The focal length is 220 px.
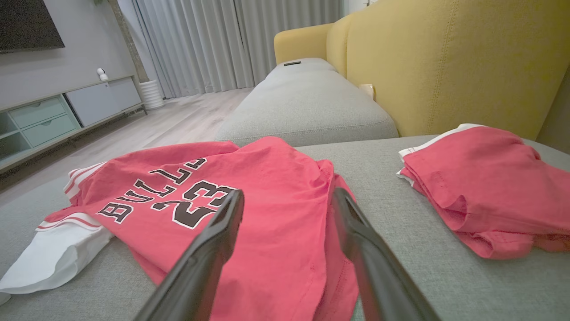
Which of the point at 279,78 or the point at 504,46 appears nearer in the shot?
the point at 504,46

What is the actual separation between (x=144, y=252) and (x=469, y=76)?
655 millimetres

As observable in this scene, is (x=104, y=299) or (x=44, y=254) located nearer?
(x=104, y=299)

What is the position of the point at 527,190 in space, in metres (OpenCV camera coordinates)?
(0.217, 0.011, 0.187)

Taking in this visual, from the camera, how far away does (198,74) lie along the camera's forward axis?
360.1cm

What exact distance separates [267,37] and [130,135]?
2.41m

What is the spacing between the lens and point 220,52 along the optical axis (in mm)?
3406

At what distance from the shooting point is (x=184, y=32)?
329.3 centimetres

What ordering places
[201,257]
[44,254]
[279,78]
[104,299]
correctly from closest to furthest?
[201,257], [104,299], [44,254], [279,78]

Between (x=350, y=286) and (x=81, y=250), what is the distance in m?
0.27

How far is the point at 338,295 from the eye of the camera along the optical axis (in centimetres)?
16.6

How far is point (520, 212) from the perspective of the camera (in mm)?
167

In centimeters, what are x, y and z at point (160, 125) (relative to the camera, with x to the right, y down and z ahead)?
(-129.9, -54.8, 226.8)

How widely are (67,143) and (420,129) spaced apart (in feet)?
9.93

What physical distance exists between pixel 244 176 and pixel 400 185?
203mm

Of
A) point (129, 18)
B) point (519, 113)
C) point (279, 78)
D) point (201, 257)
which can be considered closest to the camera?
point (201, 257)

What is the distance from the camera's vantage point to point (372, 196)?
10.09 inches

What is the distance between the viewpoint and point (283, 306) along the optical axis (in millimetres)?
156

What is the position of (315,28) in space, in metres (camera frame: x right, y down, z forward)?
(0.338, -1.710, 2.478)

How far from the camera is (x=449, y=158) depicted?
0.771 ft

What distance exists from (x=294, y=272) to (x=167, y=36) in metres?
4.30

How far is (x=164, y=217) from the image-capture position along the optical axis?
0.24 m

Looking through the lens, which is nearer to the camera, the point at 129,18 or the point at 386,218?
the point at 386,218
